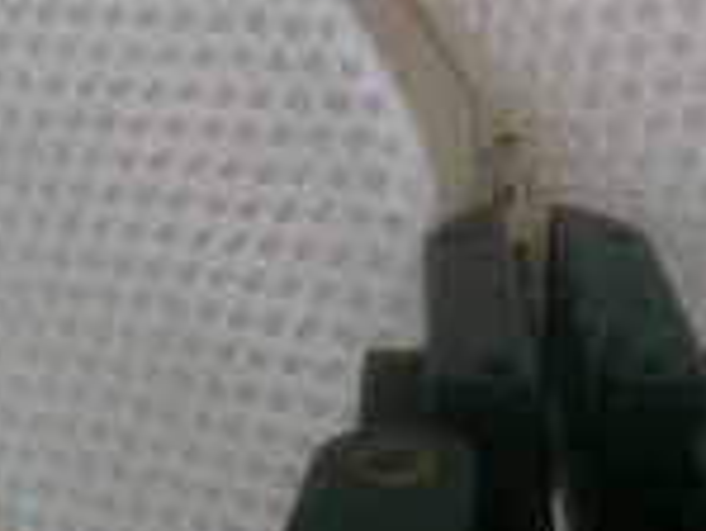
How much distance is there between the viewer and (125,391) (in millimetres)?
107

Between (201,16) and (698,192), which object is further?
(698,192)

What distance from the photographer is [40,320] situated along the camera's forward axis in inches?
4.42

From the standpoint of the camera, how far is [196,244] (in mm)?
101

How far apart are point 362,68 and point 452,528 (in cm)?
4.7

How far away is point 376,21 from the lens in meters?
0.103

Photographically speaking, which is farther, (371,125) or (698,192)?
(698,192)

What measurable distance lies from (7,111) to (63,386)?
1.17 inches

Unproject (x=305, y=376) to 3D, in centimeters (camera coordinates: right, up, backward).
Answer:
(-0.4, -1.0, -9.8)

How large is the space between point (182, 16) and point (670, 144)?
0.064 m

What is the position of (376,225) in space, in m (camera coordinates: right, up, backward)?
(0.002, 0.004, -0.095)

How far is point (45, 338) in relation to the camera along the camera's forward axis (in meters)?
0.112

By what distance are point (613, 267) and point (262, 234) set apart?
0.033 m

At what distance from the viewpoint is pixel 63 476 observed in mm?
113

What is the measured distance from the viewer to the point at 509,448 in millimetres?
75

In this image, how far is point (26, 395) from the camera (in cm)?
11.5

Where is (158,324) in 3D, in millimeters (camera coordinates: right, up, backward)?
(-19, -6, -103)

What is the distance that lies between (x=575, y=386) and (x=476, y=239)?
0.055 ft

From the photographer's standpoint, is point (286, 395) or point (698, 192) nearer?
point (286, 395)

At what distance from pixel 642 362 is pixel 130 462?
56mm

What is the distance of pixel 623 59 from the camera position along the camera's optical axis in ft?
0.423
